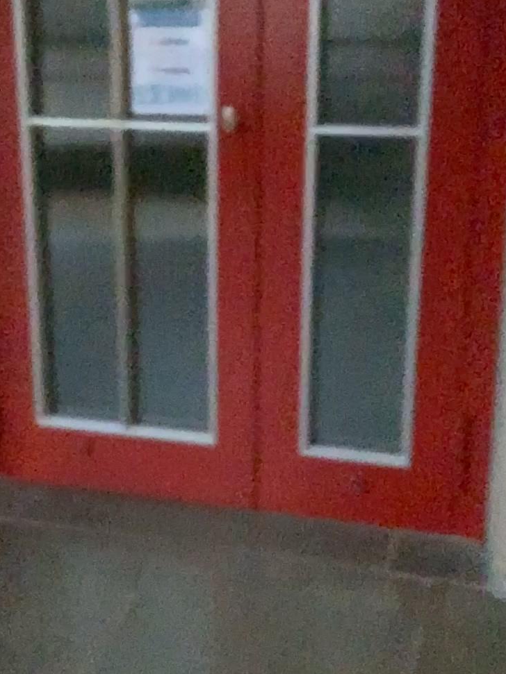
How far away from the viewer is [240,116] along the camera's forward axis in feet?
9.33

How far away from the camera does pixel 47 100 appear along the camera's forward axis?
119 inches

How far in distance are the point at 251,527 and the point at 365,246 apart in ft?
2.73

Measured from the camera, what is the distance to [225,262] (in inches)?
116

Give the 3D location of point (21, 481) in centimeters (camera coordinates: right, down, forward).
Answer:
(-68, 42, 328)

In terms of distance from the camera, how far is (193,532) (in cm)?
305

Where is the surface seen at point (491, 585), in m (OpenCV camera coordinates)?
(0.57, 0.60, 2.76)

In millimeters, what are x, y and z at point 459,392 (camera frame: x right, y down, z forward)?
(527, 142, 2906)

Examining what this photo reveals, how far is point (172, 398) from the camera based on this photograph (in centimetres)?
340

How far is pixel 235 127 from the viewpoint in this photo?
286 centimetres

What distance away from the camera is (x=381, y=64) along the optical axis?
2.73 m

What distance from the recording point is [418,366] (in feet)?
9.53

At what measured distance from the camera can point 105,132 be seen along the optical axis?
2.97m
